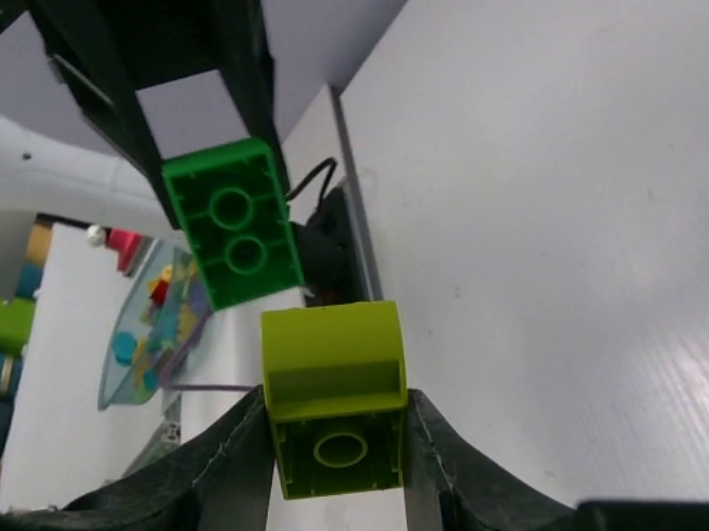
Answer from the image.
**Question:** Please work out how wide the shorter block at (335, 372) is.
**Answer:** About 32 millimeters.

